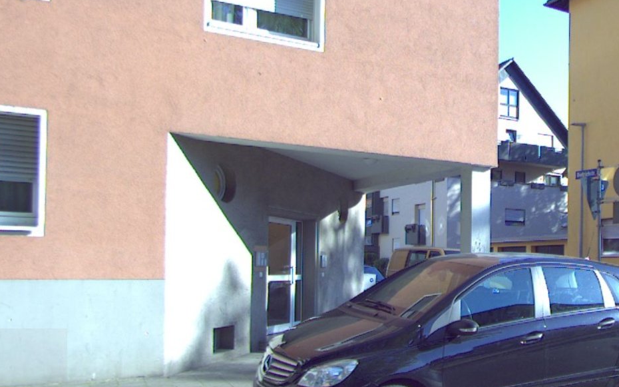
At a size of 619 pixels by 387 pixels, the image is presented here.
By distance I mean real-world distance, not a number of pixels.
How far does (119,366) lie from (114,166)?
92.3 inches

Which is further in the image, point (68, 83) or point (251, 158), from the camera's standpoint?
point (251, 158)

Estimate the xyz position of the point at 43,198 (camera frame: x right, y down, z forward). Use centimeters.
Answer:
(-302, 8, 830)

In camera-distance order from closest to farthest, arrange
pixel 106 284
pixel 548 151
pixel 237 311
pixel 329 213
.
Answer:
pixel 106 284, pixel 237 311, pixel 329 213, pixel 548 151

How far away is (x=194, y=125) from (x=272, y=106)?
3.56 feet

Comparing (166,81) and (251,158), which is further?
(251,158)

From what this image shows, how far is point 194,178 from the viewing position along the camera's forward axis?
30.9 feet

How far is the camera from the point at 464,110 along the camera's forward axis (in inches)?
408

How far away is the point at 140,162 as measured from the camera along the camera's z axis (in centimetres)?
868

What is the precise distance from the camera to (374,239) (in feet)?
162

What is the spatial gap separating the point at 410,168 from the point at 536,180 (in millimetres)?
34041

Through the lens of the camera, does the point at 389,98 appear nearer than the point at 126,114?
No

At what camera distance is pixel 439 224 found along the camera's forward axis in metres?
40.9

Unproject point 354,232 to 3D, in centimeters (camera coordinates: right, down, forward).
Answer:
(104, 85, 1483)

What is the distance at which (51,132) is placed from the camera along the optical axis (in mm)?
8388

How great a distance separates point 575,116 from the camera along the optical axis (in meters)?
26.1

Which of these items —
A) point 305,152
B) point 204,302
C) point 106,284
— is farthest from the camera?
point 305,152

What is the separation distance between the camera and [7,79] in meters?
8.27

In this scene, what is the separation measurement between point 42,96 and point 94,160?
2.84 ft

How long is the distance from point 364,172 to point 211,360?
586 centimetres

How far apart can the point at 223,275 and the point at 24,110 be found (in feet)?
10.7

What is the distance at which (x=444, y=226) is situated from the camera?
133ft

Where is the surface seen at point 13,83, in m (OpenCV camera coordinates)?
(-3.28, -1.17, 8.29)
